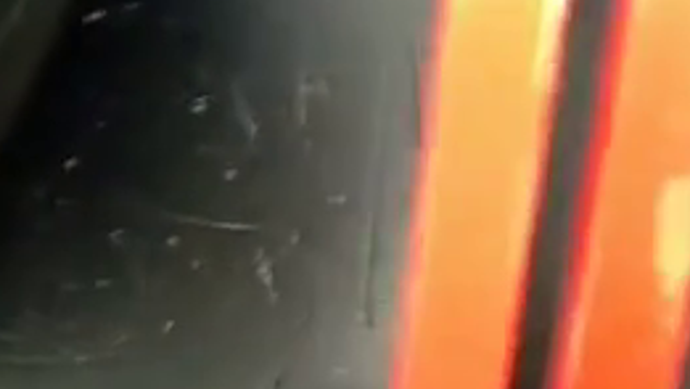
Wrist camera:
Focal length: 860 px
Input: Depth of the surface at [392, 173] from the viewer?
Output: 4.5 in
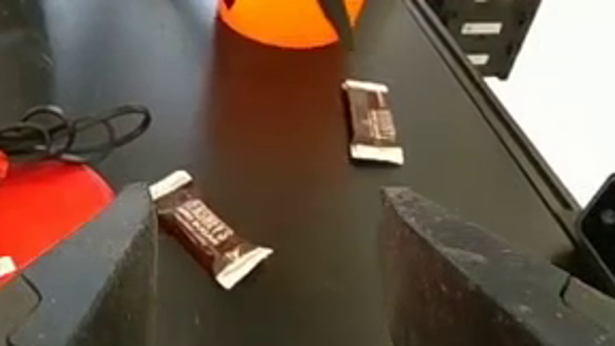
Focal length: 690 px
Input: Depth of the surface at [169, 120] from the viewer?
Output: 17.3 in
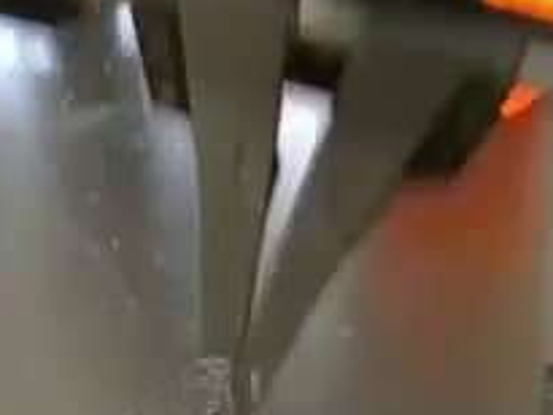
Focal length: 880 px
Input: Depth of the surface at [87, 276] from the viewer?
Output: 15.4 in
